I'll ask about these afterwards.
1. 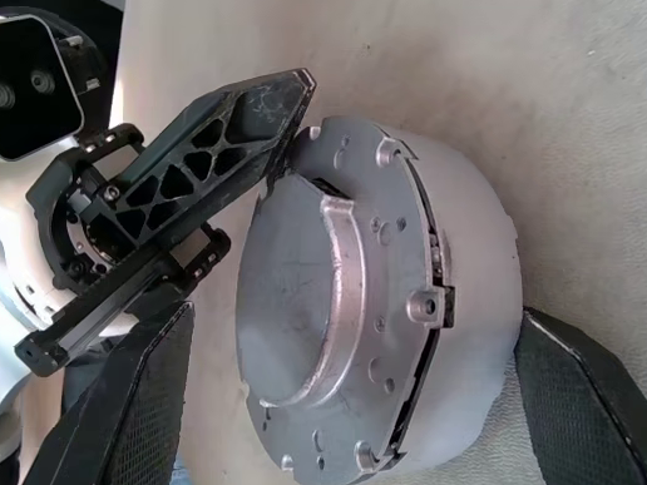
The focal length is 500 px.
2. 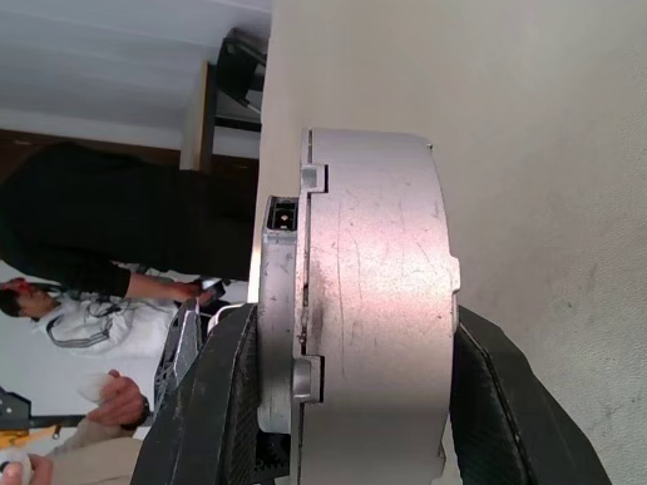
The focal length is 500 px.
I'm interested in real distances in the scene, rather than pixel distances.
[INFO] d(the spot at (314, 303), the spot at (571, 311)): 0.128 m
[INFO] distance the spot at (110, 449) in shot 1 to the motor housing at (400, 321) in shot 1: 0.050 m
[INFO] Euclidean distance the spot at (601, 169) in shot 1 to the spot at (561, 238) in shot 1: 0.016 m
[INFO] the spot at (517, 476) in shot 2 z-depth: 0.065 m
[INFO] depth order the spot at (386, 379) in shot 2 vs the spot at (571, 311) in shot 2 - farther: The spot at (571, 311) in shot 2
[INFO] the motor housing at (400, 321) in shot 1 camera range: 0.088 m
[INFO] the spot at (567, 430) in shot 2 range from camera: 0.068 m
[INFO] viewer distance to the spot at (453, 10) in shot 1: 0.131 m
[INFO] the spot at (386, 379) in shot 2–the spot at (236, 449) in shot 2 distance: 0.025 m
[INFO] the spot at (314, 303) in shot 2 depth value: 0.079 m
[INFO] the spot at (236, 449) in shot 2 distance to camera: 0.068 m
